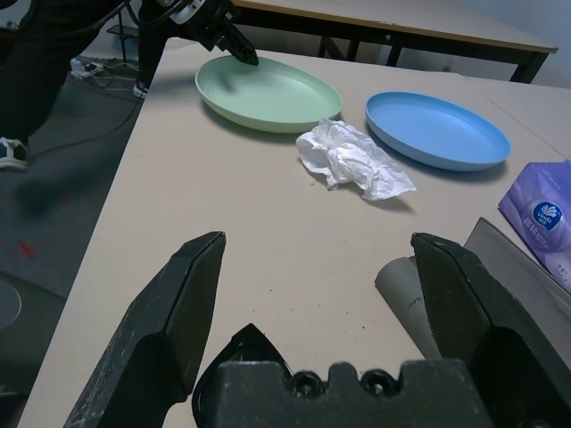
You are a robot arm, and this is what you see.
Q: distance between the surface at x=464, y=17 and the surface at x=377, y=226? 56.9 inches
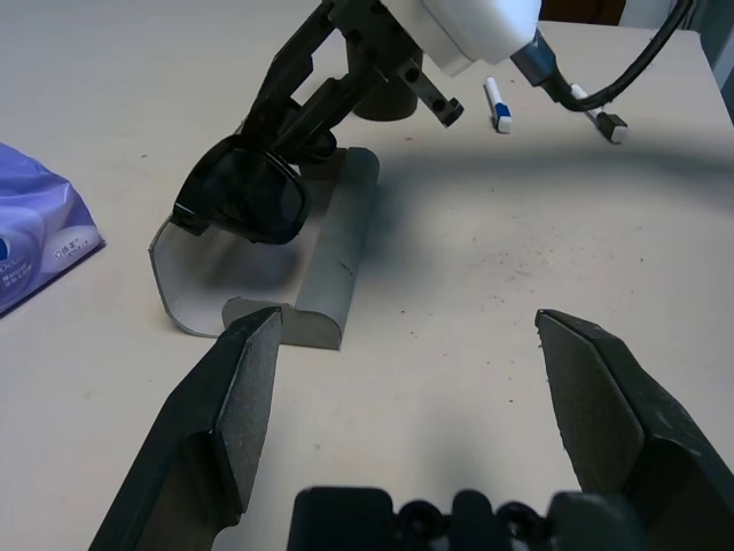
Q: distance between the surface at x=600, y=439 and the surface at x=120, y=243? 10.8 inches
